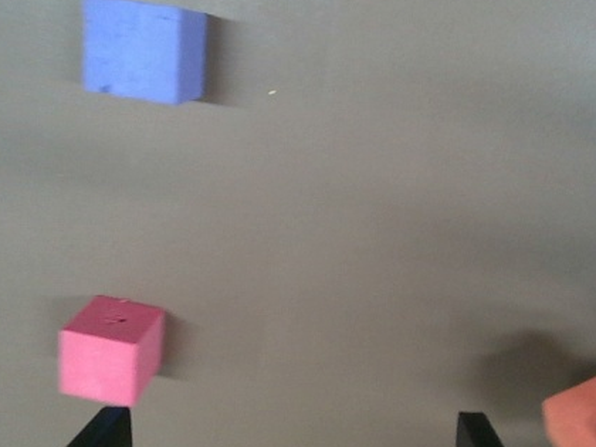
<question>Taking x as the pixel column, increasing rightward, which object would argmin over x return: the orange block at (593, 430) or the purple cube at (144, 47)?
(A) the purple cube
(B) the orange block</question>
<answer>A</answer>
<question>Zoomed in at the top of this image and scrolling down, which of the pinkish-red cube at (109, 348) or the purple cube at (144, 47) comes into view first?
(A) the purple cube
(B) the pinkish-red cube</question>
<answer>A</answer>
<question>A vertical line starts at the photo's centre and slides sideways. To cross the purple cube at (144, 47) before reaching a side edge, which way should it slide, left or right?
(A) right
(B) left</question>
<answer>B</answer>
<question>If I tell a helper to swap the orange block at (593, 430) with the pinkish-red cube at (109, 348), in which direction would they carry the pinkish-red cube at (109, 348) across the image, left or right?
(A) right
(B) left</question>
<answer>A</answer>
